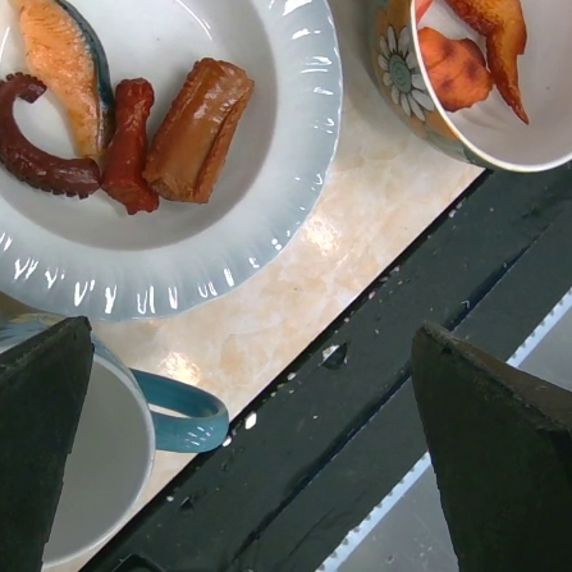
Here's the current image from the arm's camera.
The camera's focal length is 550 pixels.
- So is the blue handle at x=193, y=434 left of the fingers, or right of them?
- Left.
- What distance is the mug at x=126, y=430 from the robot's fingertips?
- 7.7 centimetres.
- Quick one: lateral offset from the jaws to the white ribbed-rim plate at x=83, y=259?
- Left 7.3 centimetres.
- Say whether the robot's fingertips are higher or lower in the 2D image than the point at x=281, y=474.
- Higher.
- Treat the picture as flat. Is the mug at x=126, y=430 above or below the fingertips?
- Below.
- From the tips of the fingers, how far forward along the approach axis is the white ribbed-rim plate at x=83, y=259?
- 8.0 centimetres.
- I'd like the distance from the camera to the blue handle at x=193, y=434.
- 21.9 centimetres.
